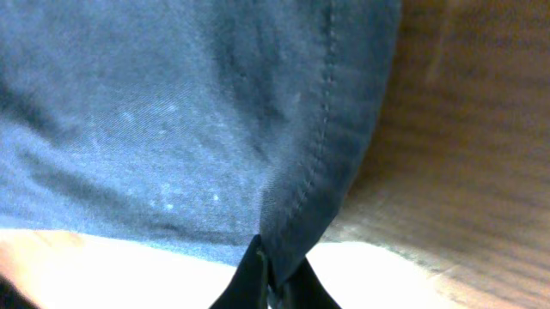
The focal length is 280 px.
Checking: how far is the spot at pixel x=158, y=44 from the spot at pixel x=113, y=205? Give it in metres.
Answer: ~0.092 m
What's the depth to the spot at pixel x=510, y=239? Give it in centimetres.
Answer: ~6.9 cm
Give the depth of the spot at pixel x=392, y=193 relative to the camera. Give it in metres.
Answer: ~0.078 m
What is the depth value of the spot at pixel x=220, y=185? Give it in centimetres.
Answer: ~10.6 cm
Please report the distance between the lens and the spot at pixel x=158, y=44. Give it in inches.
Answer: ~3.7 in
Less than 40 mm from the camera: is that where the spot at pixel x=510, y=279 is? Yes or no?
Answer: no
